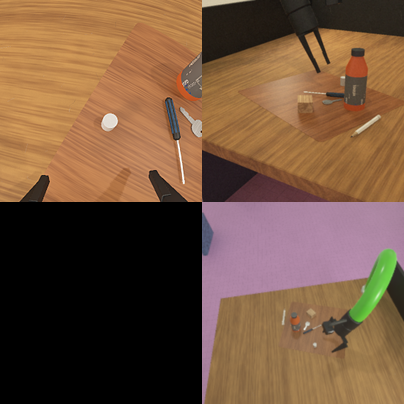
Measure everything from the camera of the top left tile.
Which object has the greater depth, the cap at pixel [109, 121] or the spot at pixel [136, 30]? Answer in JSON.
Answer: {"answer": "spot at pixel [136, 30]"}
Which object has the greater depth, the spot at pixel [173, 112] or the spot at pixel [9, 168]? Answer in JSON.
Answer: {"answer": "spot at pixel [173, 112]"}
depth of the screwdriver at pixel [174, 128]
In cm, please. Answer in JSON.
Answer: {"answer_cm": 21.3}
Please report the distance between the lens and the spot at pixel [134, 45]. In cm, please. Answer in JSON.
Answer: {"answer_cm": 26.1}
